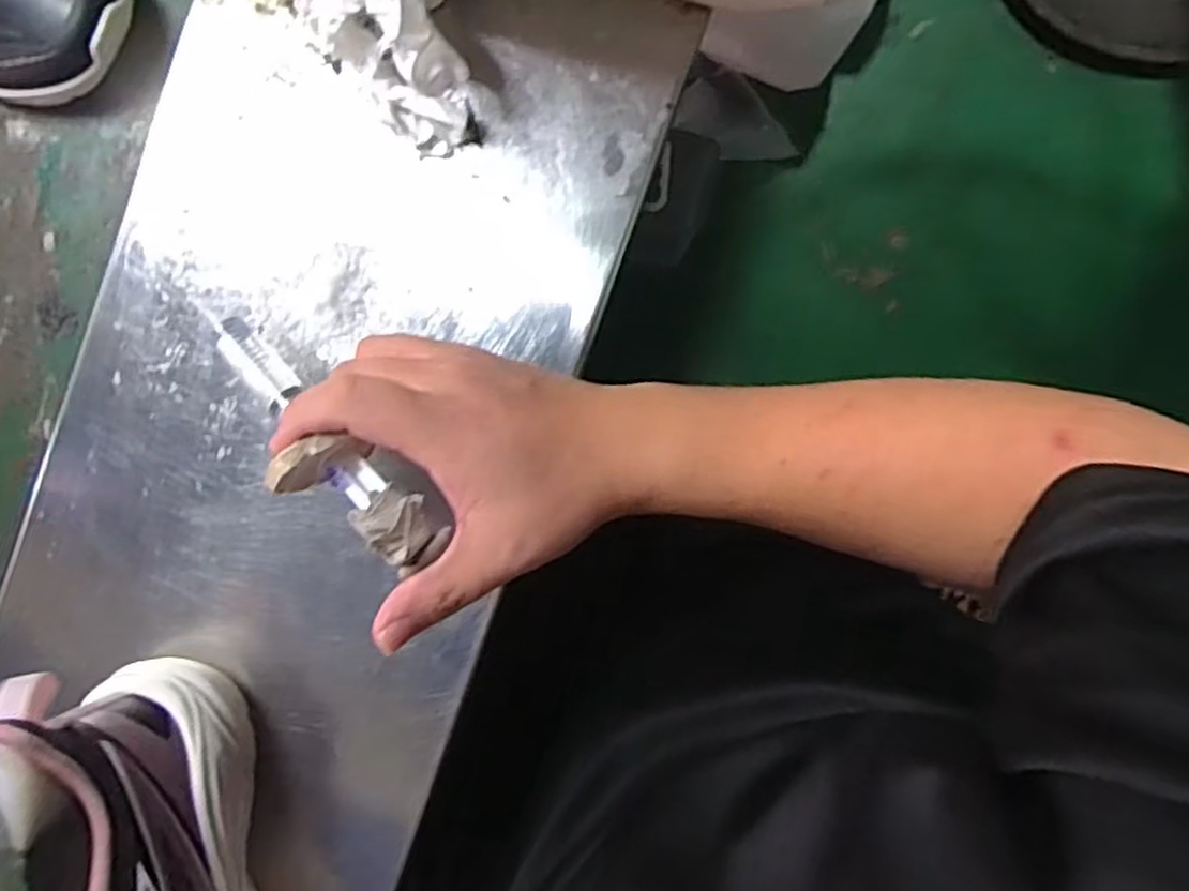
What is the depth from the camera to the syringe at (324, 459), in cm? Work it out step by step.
Edges: (196, 305), (448, 542)
Real size across the view ≈ 13.4 cm
Size in pixels = √((448 − 196)² + (542 − 305)²) = 346 px
Focal length ≈ 820 px
Depth = focal length × real size / size in pixels = 820 × 13.4 / 346 = 31.8 cm
